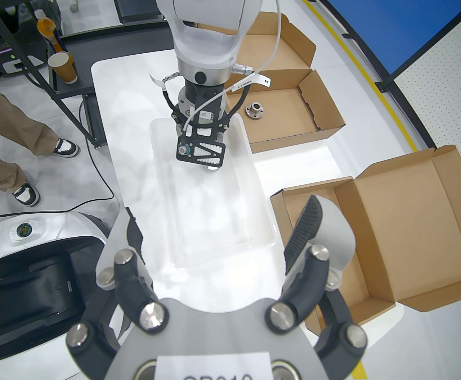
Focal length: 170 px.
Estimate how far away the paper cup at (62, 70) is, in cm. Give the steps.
Real size ≈ 11.3 cm
Opposite edges: (55, 53), (68, 83)
Size in the image = √((68 - 55)² + (83 - 53)²) = 33 px
Distance = focal length · real size / size in the image = 170 · 11.3 / 33 = 58.2 cm
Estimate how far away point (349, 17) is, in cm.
139.7
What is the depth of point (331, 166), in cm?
51.4
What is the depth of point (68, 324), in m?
0.536
